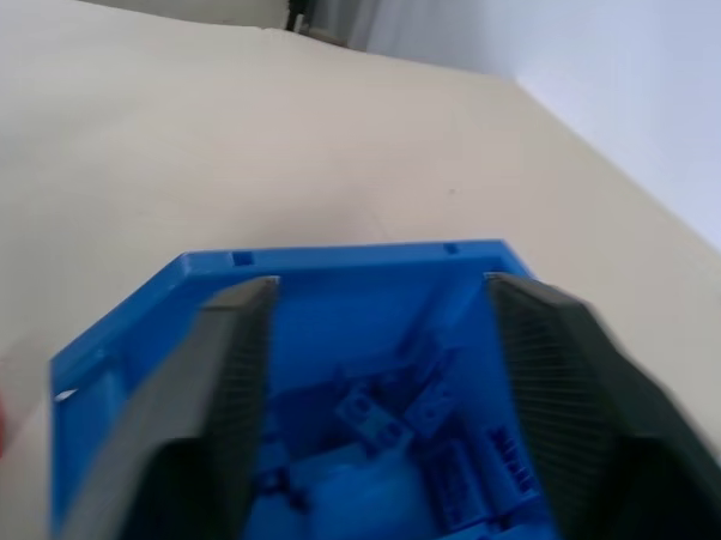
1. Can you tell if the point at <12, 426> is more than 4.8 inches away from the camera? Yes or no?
Yes.
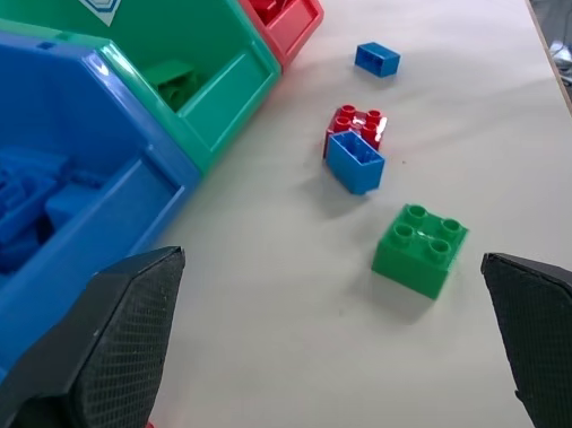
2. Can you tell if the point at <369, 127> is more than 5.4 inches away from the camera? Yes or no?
Yes.
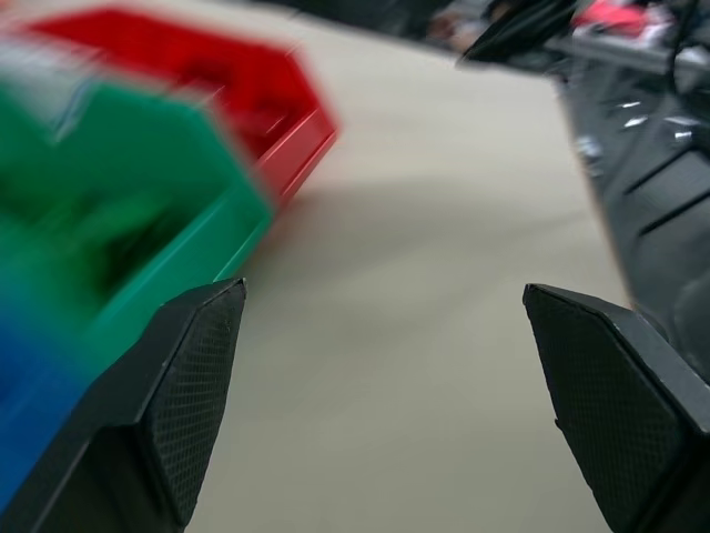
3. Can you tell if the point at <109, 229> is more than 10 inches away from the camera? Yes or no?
No.
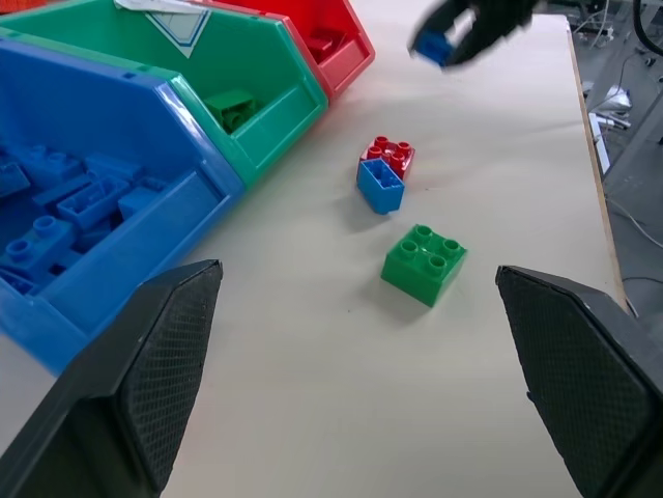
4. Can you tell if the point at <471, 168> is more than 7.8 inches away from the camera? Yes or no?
Yes.
